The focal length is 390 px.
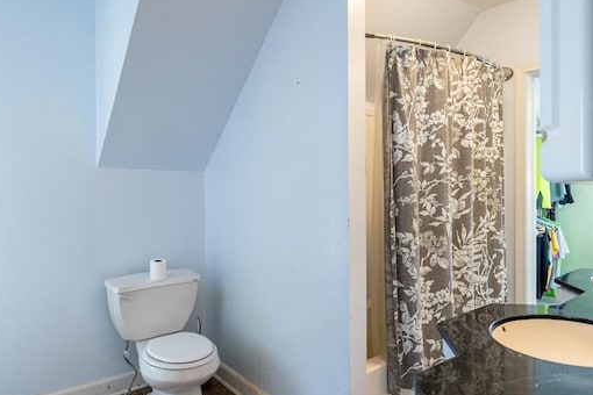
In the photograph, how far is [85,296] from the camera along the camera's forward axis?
2.17 m

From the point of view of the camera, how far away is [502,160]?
7.81 feet

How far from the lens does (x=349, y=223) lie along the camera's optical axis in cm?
163

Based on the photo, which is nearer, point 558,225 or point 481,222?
point 481,222

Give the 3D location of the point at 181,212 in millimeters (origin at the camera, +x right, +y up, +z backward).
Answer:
(-741, -92, -2516)

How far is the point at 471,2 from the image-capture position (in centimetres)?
248

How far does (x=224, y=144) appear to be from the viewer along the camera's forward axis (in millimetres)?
2399

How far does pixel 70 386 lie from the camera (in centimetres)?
212

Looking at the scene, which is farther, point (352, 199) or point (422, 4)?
point (422, 4)

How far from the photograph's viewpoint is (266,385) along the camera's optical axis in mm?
2108

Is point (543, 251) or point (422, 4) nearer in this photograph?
point (422, 4)

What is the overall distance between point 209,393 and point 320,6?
7.07 feet

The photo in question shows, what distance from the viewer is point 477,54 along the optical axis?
2643mm

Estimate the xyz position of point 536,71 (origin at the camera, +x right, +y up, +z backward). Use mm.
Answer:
(1456, 769, -2430)

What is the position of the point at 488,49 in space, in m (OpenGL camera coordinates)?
(1.25, 0.97, -2.59)

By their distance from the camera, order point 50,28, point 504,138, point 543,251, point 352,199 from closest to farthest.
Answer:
1. point 352,199
2. point 50,28
3. point 504,138
4. point 543,251

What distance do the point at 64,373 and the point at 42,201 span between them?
935 millimetres

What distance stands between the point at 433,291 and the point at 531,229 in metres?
1.02

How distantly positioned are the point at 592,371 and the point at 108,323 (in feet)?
7.37

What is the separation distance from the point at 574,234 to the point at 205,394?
10.2 ft

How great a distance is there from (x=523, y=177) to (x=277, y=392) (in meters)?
1.93

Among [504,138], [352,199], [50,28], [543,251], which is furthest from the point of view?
[543,251]

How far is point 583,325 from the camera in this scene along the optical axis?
1.11m
